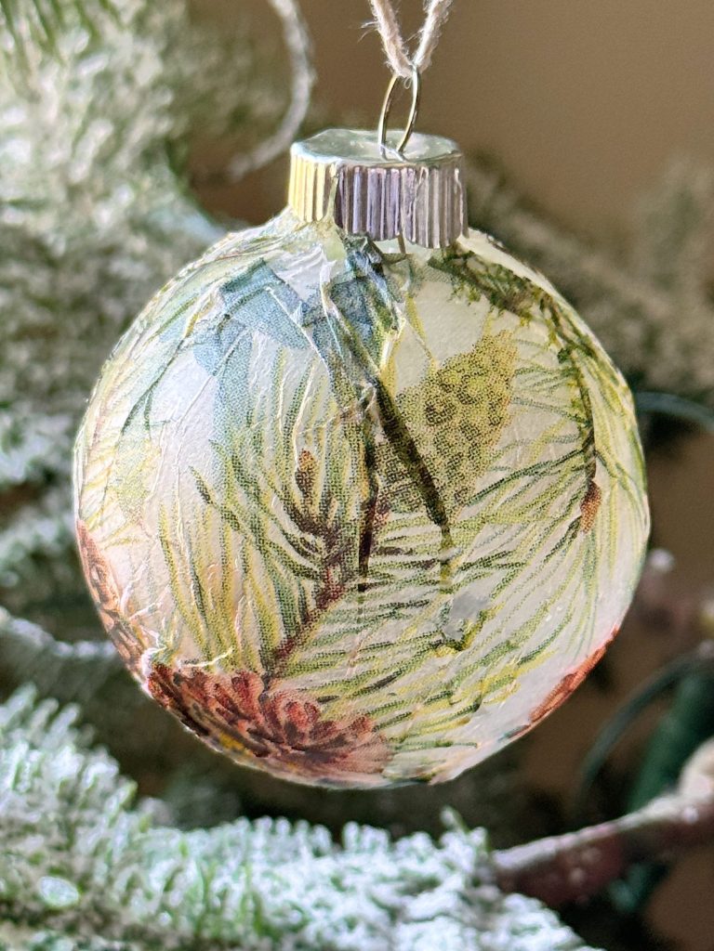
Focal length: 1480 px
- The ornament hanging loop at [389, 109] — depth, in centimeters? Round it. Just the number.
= 17
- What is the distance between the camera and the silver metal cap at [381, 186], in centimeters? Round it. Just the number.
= 17
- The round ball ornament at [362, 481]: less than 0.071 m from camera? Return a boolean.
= False
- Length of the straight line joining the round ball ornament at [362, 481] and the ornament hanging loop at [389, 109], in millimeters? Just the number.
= 45
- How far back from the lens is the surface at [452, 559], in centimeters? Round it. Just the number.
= 17
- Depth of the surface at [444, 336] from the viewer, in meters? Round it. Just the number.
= 0.17
